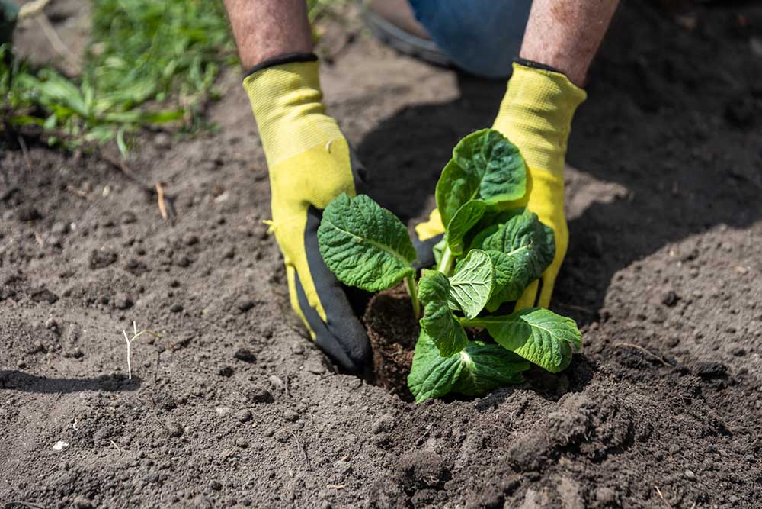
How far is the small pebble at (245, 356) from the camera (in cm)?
151.1
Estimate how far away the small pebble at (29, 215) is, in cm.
163.4
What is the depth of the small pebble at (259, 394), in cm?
147.6
